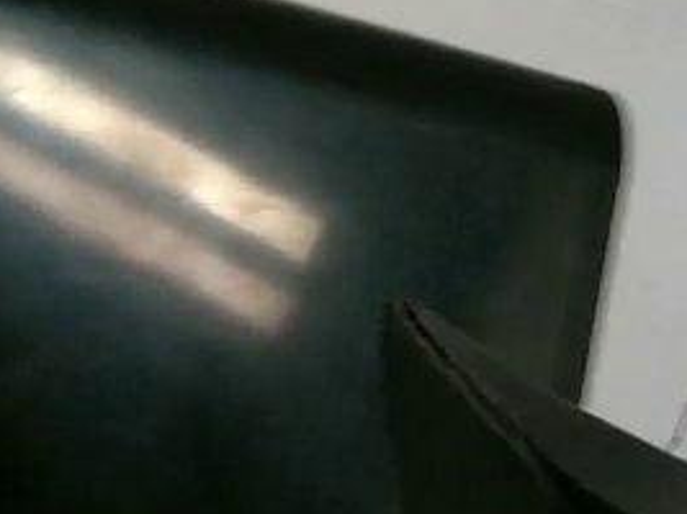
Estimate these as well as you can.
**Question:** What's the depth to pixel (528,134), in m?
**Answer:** Estimated at 0.271 meters.

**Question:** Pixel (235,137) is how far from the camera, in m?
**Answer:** Its depth is about 0.254 meters.

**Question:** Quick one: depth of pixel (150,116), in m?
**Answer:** Roughly 0.250 meters from the viewpoint.

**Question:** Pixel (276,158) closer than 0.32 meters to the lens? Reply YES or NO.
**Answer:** YES

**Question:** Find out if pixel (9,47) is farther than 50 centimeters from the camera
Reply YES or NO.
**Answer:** NO

